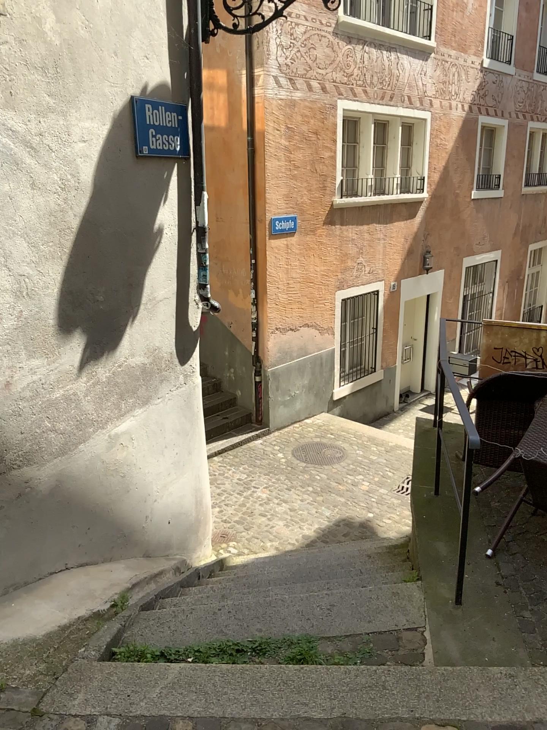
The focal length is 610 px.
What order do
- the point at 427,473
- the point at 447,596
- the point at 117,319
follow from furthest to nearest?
the point at 427,473, the point at 117,319, the point at 447,596

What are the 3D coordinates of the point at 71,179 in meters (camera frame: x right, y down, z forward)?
(-0.97, -0.87, 2.88)

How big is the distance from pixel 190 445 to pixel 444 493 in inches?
69.7

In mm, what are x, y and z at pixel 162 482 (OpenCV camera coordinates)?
(-736, 780, 3980)

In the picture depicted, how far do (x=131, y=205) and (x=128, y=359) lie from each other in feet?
2.83

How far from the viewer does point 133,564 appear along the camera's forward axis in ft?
11.7

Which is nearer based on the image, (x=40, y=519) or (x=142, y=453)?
(x=40, y=519)

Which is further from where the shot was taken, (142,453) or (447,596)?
(142,453)

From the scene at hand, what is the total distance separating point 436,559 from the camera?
333 cm

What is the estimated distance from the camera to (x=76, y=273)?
9.82 ft

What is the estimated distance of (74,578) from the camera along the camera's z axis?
3.17 metres

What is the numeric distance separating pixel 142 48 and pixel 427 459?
3.19 meters

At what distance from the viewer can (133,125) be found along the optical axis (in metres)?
3.23

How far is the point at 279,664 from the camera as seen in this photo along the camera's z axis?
246 cm

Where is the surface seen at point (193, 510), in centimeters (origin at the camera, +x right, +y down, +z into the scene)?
(-58, 106, 436)

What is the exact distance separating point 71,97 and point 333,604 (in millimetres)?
2703

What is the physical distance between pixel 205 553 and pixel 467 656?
7.65 ft

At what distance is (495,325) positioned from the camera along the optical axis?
471 cm

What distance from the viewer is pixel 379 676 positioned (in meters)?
2.31

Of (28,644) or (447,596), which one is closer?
(28,644)

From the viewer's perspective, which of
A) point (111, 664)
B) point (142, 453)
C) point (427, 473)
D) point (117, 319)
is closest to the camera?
point (111, 664)

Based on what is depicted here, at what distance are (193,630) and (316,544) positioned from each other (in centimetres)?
187

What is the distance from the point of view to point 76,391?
10.3ft
